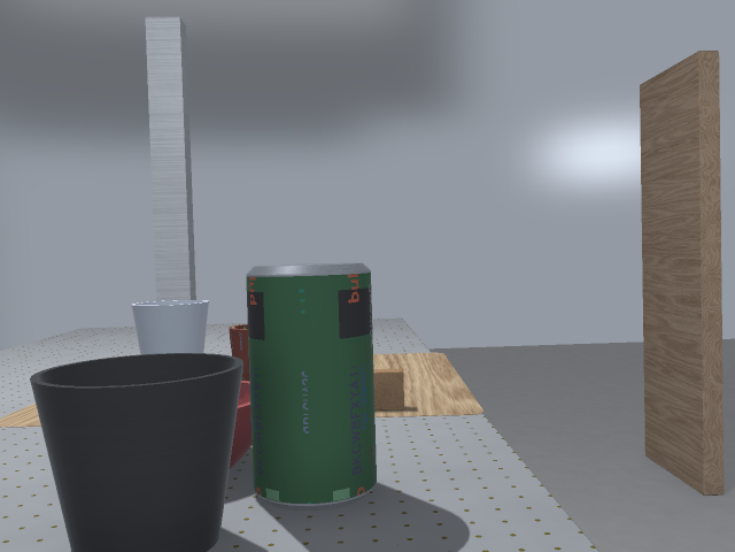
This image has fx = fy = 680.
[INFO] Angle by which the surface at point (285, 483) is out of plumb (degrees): 0°
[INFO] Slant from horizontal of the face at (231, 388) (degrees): 80°
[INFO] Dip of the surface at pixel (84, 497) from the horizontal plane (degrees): 80°
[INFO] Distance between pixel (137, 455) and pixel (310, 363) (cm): 9 centimeters
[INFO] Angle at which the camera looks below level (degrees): 2°
